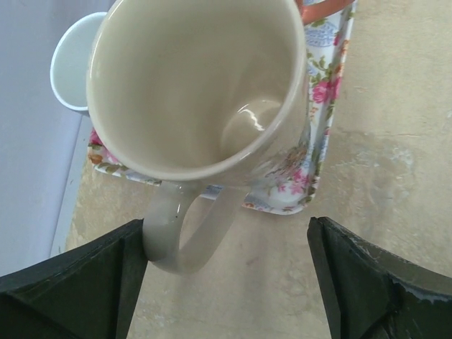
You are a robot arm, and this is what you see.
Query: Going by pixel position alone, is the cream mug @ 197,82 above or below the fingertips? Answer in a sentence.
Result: The cream mug @ 197,82 appears above the fingertips in the picture.
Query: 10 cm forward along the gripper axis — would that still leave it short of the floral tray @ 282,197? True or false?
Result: false
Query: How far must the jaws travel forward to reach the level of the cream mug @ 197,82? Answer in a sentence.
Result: The cream mug @ 197,82 is 6.9 cm ahead.
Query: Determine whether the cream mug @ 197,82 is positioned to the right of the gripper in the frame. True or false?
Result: false
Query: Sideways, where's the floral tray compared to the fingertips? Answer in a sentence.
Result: That's 3.4 cm to the right.
